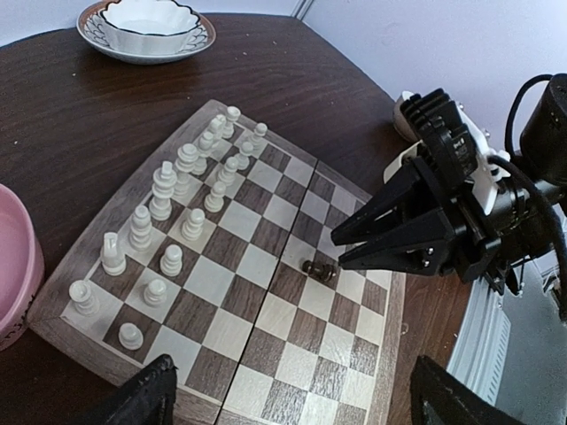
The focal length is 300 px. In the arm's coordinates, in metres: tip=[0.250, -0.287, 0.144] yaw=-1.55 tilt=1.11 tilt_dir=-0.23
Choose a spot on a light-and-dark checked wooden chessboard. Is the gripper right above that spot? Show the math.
Light-and-dark checked wooden chessboard: pixel (270, 345)
Spot straight below the gripper: (221, 388)
Error right in the image ≈ 0.034 m
Error up in the image ≈ 0.035 m
Image right, in the arm's axes = (cos(yaw), sin(yaw)) = (cos(-1.55), sin(-1.55)) = (0.021, -1.000)
Image up, in the arm's axes = (-sin(yaw), cos(yaw)) = (1.000, 0.021)
Move = error right · image right + error up · image up = 0.034 · (0.021, -1.000) + 0.035 · (1.000, 0.021) = (0.036, -0.033) m
New position = tip + move = (0.250, -0.287) + (0.036, -0.033) = (0.286, -0.320) m
Distance to move = √(0.036² + (-0.033)²) = 0.049 m
Lined up (within 0.02 m)? 0.049 ≥ 0.02, so no
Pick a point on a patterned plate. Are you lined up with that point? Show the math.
Patterned plate: pixel (89, 28)
Spot straight below the gripper: (221, 388)
Error right in the image ≈ -0.253 m
Error up in the image ≈ 0.347 m
Image right, in the arm's axes = (cos(yaw), sin(yaw)) = (cos(-1.55), sin(-1.55)) = (0.021, -1.000)
Image up, in the arm's axes = (-sin(yaw), cos(yaw)) = (1.000, 0.021)
Move = error right · image right + error up · image up = -0.253 · (0.021, -1.000) + 0.347 · (1.000, 0.021) = (0.342, 0.260) m
New position = tip + move = (0.250, -0.287) + (0.342, 0.260) = (0.592, -0.027) m
Distance to move = √(0.342² + 0.260²) = 0.430 m
Lined up (within 0.02 m)? 0.430 ≥ 0.02, so no
